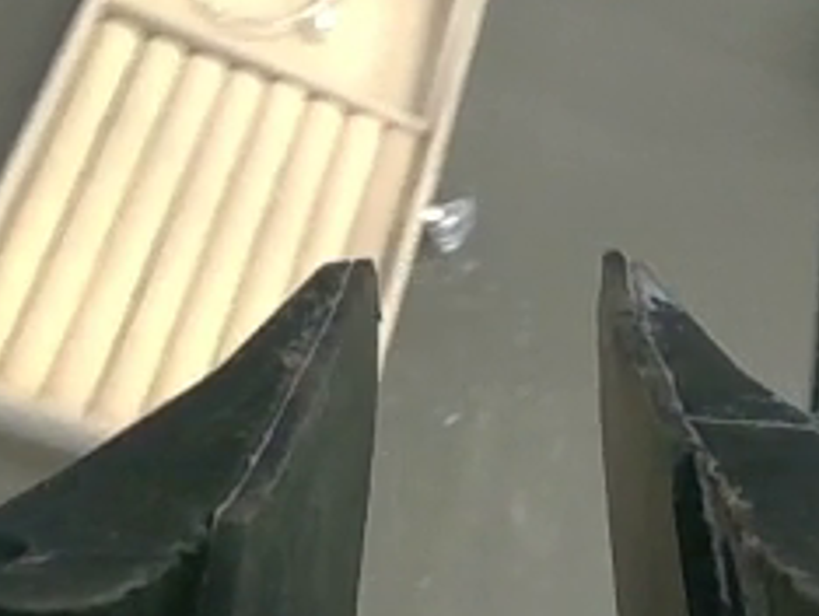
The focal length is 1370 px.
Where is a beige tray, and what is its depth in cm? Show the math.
Pixel: (239, 117)
Endpoints: (36, 103), (410, 253)
Size in the image = sqrt((410 - 36)^2 + (253 - 103)^2) = 403 px
True size ≈ 13.4 cm
Depth = focal length * true size / size in the image = 1370 * 13.4 / 403 = 45.6 cm
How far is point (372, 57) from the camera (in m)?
0.523
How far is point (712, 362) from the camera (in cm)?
10.9
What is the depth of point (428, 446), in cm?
46.5
